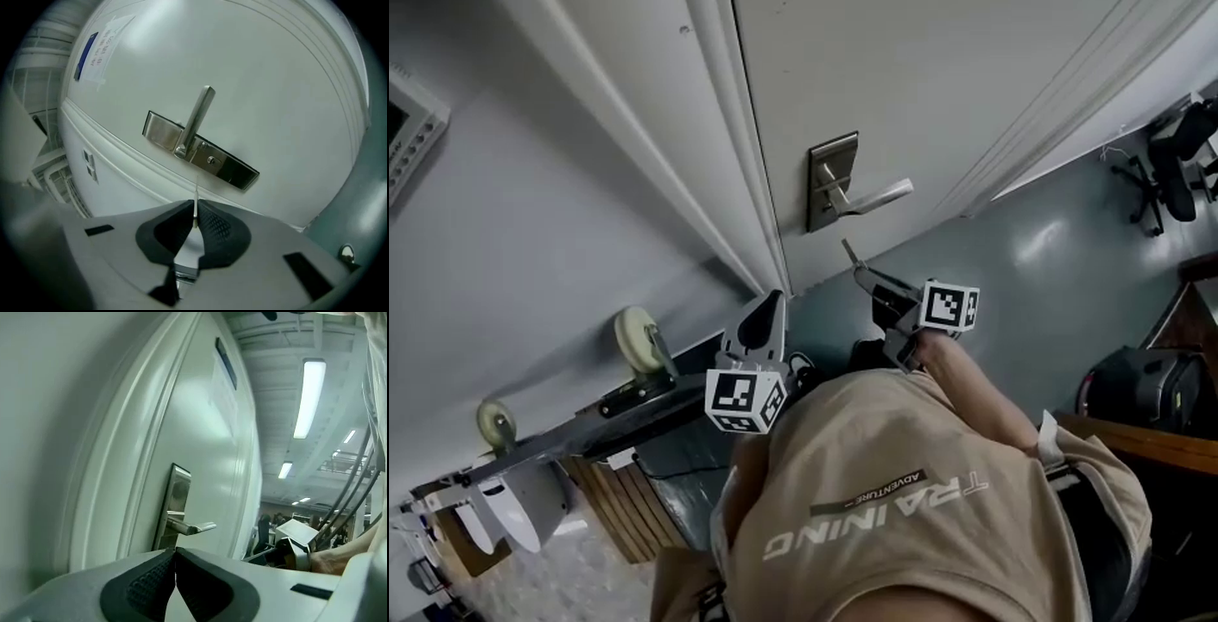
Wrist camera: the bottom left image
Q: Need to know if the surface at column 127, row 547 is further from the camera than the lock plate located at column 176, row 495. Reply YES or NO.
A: NO
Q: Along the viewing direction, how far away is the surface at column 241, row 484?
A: Maybe 892 millimeters.
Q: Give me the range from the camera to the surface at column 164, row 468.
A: The camera is 256 millimeters from the surface at column 164, row 468.
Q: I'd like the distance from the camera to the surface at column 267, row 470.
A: Somewhere near 3282 millimeters.
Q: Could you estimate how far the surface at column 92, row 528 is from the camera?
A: Close to 112 millimeters.
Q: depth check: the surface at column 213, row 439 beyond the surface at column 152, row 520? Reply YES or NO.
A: YES
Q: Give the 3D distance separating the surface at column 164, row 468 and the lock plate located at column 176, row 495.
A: About 66 millimeters apart.
